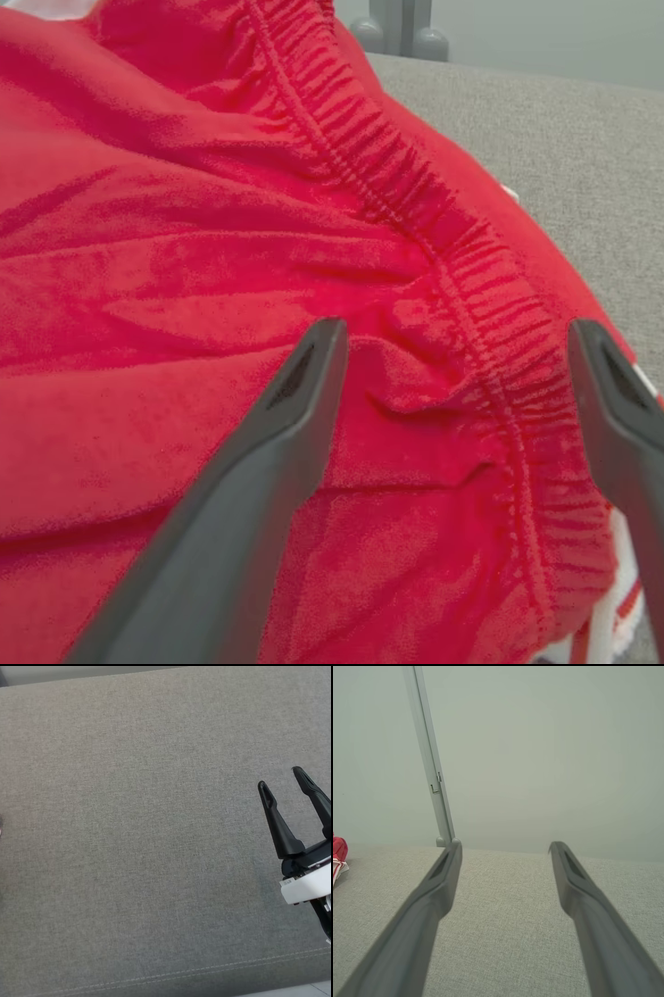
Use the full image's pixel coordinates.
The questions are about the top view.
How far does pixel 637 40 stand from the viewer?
47.1 centimetres

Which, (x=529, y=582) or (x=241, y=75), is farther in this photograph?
(x=241, y=75)

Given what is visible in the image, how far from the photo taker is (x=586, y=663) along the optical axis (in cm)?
11.0

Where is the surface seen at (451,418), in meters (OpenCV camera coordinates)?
(0.026, 0.019, 0.120)

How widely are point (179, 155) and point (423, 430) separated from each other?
0.09m

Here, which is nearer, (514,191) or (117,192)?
(117,192)

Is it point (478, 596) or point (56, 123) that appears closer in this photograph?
point (478, 596)

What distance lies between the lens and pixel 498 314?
115mm

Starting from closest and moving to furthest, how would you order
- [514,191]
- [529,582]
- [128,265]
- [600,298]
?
[529,582] → [128,265] → [600,298] → [514,191]

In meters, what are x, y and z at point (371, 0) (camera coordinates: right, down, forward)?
(0.036, -0.315, 0.512)

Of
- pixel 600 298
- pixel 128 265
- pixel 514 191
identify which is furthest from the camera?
pixel 514 191

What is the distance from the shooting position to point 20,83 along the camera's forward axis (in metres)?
0.15

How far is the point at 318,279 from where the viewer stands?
5.12 inches

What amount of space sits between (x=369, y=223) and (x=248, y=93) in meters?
0.05

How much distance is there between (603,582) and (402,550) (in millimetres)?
41

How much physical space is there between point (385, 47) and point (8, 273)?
0.51m

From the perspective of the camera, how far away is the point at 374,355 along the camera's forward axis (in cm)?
12.2

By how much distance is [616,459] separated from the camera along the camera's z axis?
7.4 centimetres

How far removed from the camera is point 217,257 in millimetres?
132

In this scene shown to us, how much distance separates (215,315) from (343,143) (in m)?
0.05

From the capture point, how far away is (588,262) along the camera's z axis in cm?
17.9

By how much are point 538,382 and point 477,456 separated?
0.02 m

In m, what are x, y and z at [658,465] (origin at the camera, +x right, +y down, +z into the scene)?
(0.042, 0.018, 0.067)
